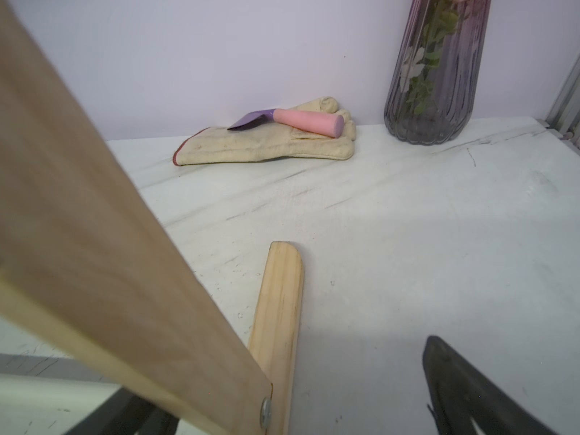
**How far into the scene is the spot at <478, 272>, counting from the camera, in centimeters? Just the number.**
17.7

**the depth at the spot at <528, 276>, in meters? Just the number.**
0.169

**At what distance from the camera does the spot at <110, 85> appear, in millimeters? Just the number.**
419

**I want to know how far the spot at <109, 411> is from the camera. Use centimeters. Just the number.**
6.7

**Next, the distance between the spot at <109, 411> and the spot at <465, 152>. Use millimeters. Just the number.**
355

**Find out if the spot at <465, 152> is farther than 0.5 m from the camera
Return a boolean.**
False

